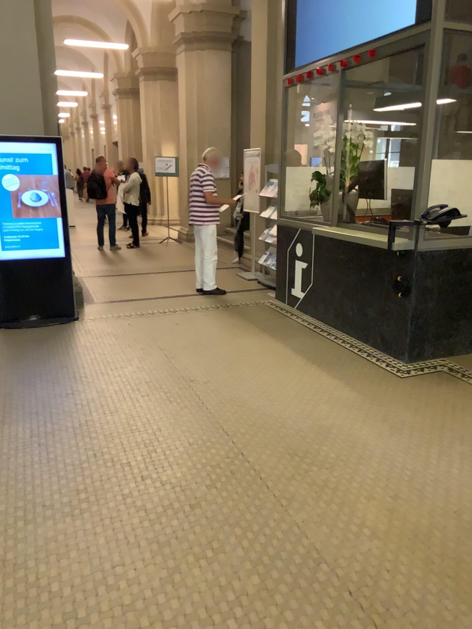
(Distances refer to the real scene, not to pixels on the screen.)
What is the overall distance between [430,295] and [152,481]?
269 centimetres

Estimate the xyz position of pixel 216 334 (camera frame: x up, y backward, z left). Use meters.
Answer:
(-0.20, -4.91, 0.19)

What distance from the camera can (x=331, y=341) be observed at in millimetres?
4770

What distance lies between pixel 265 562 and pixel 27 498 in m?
1.17

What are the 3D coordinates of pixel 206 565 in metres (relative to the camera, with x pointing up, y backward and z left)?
(-0.99, -2.04, 0.12)

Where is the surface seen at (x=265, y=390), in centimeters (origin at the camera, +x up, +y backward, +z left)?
(-55, -369, -20)

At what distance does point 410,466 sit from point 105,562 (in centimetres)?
158

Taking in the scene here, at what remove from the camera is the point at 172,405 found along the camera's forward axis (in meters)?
3.44

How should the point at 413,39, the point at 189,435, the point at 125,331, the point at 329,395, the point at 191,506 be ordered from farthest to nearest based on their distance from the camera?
the point at 125,331 → the point at 413,39 → the point at 329,395 → the point at 189,435 → the point at 191,506

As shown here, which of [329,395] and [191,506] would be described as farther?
[329,395]

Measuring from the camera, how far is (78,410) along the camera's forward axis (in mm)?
3352

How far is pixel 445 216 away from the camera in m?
3.84

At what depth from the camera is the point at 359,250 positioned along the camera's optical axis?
4656 millimetres

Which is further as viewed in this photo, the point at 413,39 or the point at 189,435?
the point at 413,39

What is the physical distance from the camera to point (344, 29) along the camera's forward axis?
14.9 feet

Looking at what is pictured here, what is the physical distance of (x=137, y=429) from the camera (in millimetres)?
3102

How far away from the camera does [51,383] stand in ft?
12.4

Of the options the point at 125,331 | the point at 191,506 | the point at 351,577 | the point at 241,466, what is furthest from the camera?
the point at 125,331

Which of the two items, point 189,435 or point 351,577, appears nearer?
point 351,577

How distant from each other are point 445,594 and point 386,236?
2727 mm

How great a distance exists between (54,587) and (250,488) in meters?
0.97

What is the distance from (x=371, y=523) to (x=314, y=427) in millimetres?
901

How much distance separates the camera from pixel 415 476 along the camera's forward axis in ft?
8.64
